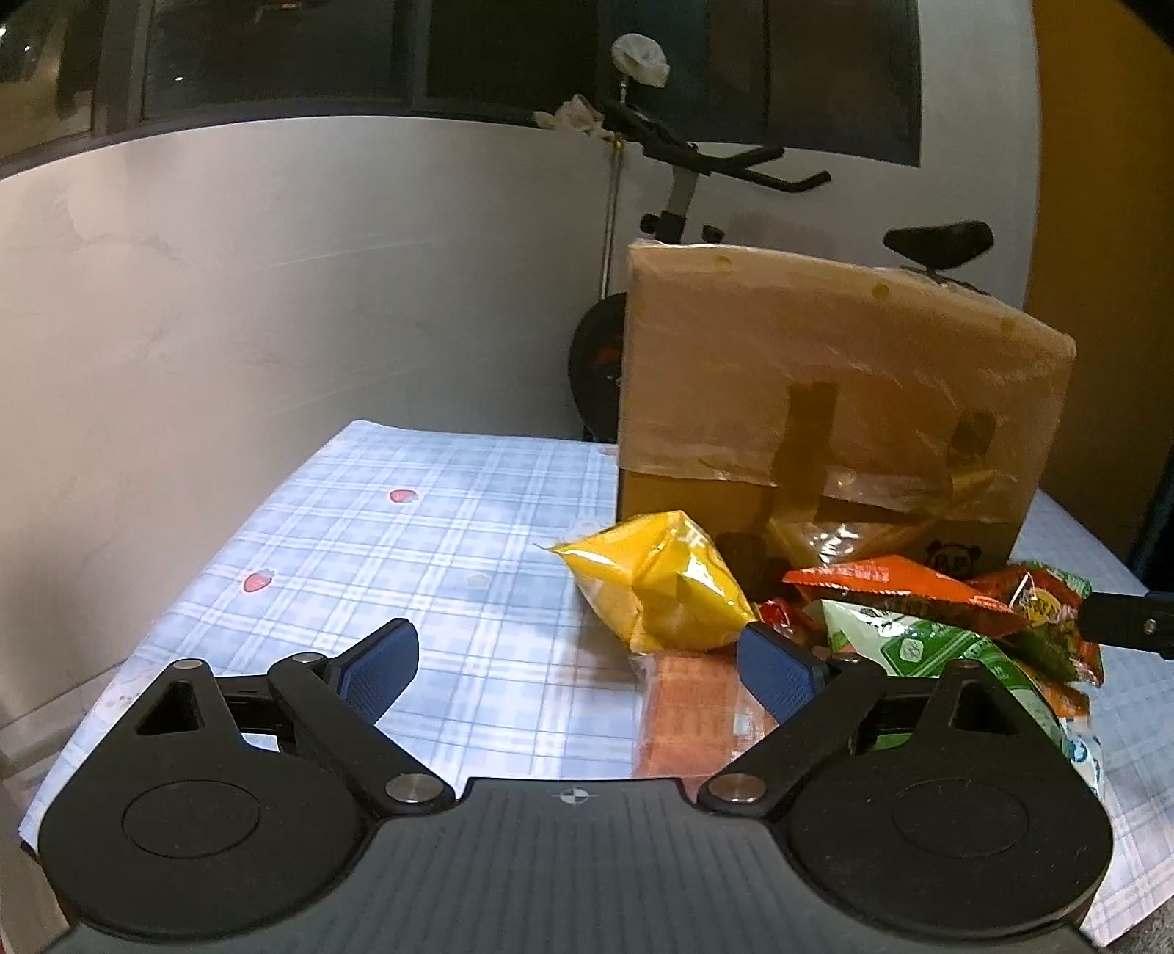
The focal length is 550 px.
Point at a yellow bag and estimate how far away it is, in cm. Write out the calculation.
Pixel: (661, 588)
Edges: (616, 525), (706, 651)
Size in the image = √((706 − 616)² + (651 − 525)²) = 155 px
Actual size ≈ 8.0 cm
Depth = focal length × actual size ÷ size in the image = 550 × 8.0 ÷ 155 = 28.4 cm
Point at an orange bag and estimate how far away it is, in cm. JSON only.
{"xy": [888, 588], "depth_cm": 23.0}
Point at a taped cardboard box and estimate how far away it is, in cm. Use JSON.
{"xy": [830, 397], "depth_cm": 28.6}
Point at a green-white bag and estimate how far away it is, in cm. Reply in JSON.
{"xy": [932, 646], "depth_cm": 19.6}
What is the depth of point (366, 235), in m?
1.015
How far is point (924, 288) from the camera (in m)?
0.243
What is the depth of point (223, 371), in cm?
87.2
